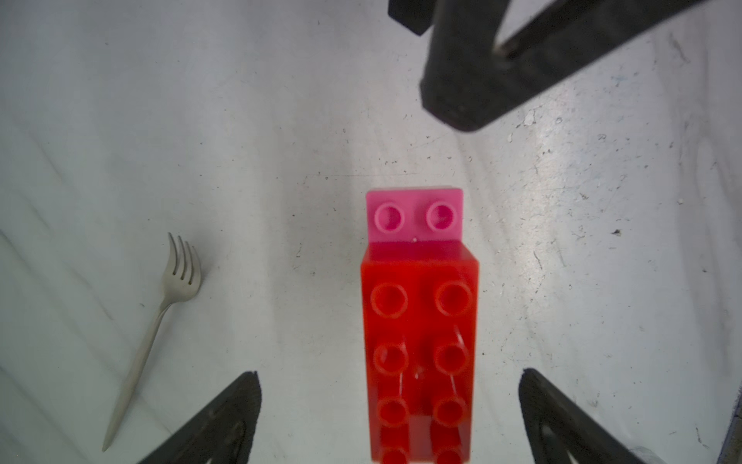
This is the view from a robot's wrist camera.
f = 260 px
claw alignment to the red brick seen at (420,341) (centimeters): right: 1.0; up: 2.9
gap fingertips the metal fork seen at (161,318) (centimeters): 18.3
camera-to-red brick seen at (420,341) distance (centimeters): 7.4
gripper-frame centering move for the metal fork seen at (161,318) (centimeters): left: 16.0; down: 4.6
